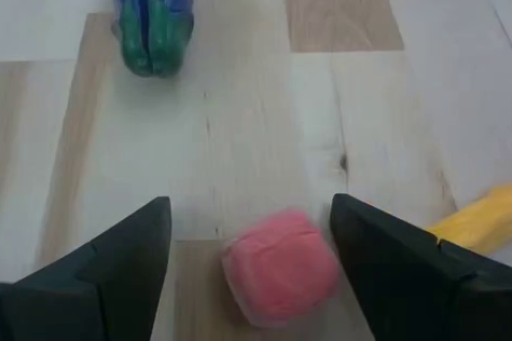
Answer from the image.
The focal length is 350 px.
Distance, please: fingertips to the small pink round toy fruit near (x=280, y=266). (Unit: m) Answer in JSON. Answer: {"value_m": 0.03}
